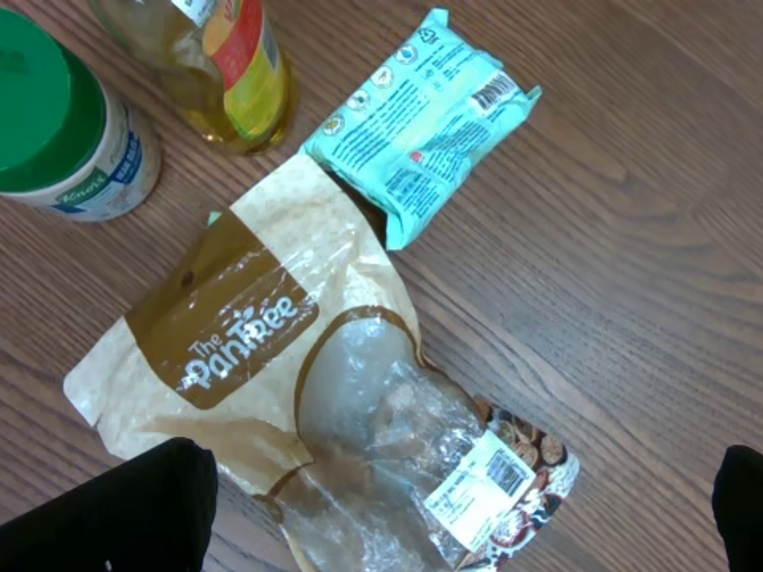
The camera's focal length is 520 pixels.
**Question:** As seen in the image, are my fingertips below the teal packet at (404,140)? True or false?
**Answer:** True.

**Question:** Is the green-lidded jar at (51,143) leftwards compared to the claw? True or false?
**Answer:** True.

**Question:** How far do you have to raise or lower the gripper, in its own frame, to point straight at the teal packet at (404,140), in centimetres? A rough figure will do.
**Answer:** It's 2 centimetres up.

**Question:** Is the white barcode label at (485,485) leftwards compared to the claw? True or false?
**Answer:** False.

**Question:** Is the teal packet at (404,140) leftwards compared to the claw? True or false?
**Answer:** True.

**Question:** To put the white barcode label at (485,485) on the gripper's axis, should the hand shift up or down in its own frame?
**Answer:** The gripper should go down.

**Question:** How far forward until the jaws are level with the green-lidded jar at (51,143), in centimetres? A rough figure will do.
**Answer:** 13 centimetres more.

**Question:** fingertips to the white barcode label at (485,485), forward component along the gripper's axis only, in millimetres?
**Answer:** Something like 113 millimetres.

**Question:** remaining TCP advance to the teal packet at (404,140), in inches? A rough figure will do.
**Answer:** 8 inches ahead.

